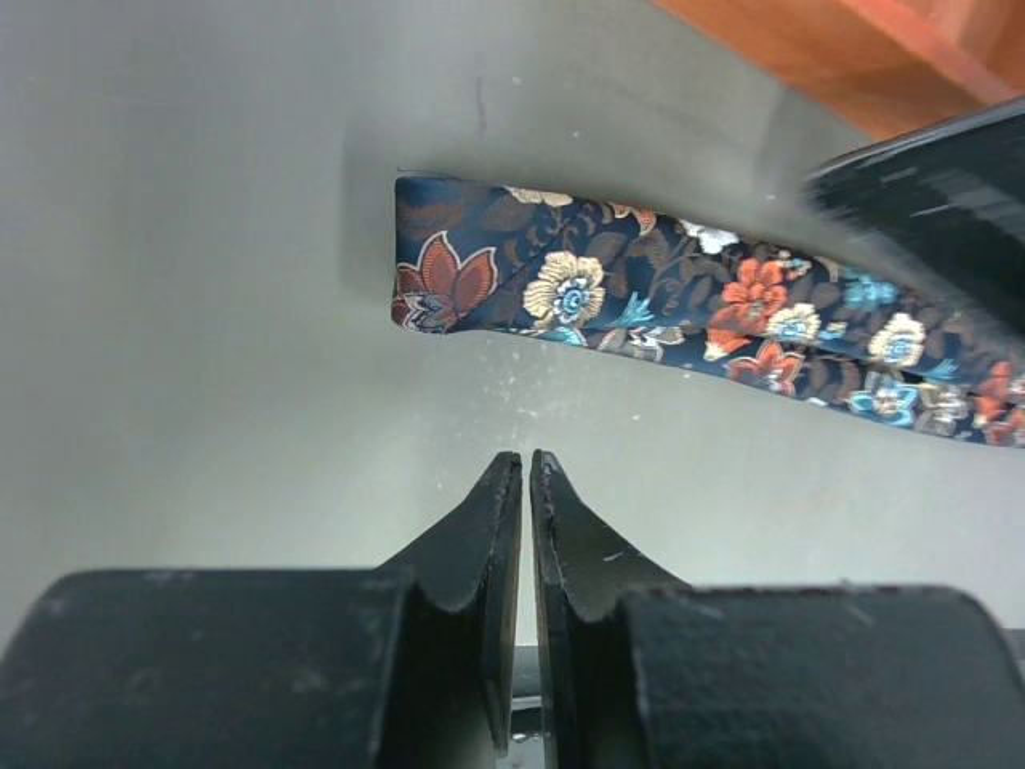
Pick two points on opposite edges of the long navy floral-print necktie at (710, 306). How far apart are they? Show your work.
True size: about 4.5 cm
Opposite edges: (698, 371), (726, 231)
Apparent size = sqrt((726 - 698)^2 + (371 - 231)^2) = 143 px
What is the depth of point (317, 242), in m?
0.158
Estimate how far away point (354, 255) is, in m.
0.163
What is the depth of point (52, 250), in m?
0.138
